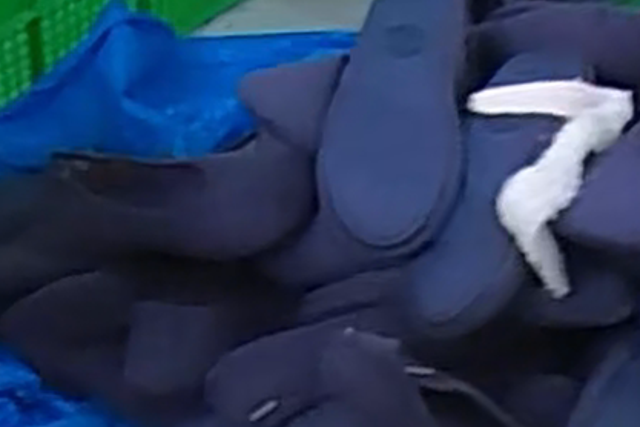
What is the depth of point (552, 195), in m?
0.83
